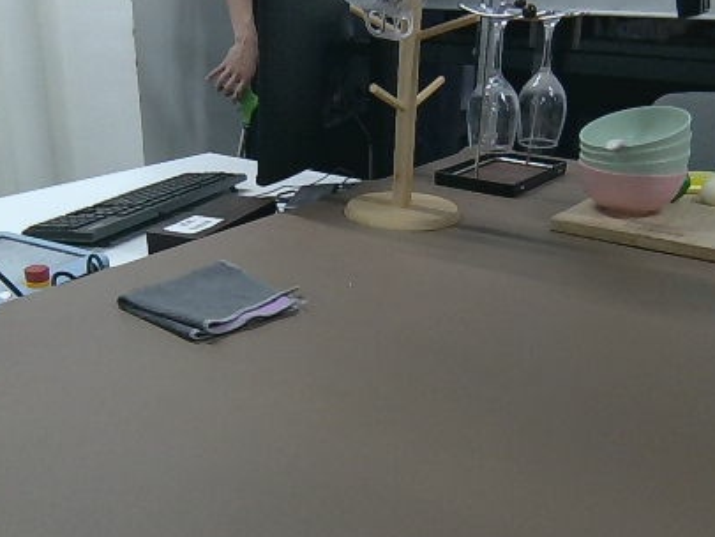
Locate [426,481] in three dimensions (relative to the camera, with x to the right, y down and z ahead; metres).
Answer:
(0.042, 0.130, 0.494)

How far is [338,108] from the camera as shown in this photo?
1278 millimetres

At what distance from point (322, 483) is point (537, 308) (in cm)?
35.3

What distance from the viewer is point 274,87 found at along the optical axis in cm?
111.4

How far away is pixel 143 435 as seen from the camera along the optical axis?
540 mm

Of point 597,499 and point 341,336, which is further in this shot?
point 341,336

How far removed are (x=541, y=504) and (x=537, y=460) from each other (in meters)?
0.050

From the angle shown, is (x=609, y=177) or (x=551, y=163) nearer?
(x=609, y=177)

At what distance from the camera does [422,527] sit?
45.2cm

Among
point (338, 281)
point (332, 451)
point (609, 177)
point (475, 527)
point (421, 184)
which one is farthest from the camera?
point (421, 184)

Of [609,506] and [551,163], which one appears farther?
[551,163]

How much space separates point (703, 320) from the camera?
0.751 metres

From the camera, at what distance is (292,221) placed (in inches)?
40.74

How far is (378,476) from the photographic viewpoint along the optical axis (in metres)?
0.499

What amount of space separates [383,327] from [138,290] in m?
0.233

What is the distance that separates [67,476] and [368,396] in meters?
0.213

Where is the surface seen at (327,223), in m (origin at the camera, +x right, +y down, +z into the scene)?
(-0.037, -0.056, 1.030)

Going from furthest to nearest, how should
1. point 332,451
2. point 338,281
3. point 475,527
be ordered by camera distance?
point 338,281
point 332,451
point 475,527

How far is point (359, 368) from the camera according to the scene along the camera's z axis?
64.2 centimetres

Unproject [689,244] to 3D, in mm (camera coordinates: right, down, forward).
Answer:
(375, -27, 925)

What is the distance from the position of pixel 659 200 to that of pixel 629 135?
0.105 meters

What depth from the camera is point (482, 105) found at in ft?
4.035

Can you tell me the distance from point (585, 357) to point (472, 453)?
0.614 ft
